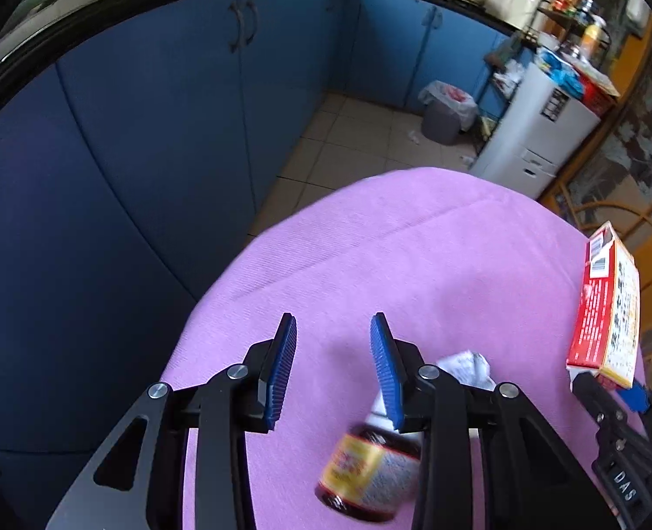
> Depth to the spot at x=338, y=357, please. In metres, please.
Approx. 0.154 m
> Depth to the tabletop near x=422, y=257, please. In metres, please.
Approx. 0.193 m
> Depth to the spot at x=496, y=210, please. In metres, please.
Approx. 0.228 m
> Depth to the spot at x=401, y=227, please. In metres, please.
Approx. 0.206 m
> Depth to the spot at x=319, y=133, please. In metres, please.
Approx. 1.204 m
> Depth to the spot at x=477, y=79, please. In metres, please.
Approx. 1.041 m
